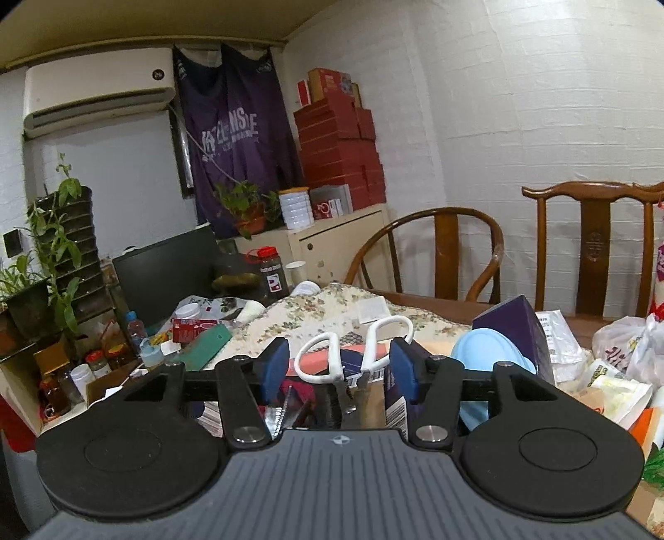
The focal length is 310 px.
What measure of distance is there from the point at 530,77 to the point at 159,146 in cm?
179.0

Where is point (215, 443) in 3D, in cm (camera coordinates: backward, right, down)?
(-4.7, -2.4, 3.3)

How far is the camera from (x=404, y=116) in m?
1.403

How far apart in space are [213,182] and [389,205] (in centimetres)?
94.2

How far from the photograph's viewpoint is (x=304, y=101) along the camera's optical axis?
52.41 inches

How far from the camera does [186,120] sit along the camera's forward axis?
1.352m

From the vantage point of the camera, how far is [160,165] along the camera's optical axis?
1372mm

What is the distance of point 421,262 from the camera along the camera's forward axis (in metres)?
1.562

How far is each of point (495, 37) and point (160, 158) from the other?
1714 millimetres

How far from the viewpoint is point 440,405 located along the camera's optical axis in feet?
0.215

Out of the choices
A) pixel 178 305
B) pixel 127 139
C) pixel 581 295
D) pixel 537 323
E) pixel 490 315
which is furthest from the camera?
pixel 127 139

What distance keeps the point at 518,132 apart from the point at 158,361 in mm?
1426

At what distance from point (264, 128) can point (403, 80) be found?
81.0 centimetres

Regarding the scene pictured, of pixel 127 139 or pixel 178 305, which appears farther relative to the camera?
pixel 127 139

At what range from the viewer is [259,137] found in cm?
159.6

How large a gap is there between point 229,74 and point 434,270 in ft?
5.026

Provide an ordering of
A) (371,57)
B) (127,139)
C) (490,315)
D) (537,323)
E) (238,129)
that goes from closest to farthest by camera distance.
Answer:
(537,323) → (490,315) → (127,139) → (371,57) → (238,129)

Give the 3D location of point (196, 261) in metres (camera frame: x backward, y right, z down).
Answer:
(-1.181, -0.601, -0.023)

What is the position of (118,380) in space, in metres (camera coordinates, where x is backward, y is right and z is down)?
(-0.576, -0.549, 0.278)

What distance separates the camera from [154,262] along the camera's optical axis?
41.96 inches

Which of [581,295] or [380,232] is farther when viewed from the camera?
[380,232]

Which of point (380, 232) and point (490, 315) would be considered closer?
point (490, 315)

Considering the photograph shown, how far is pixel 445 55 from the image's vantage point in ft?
3.701
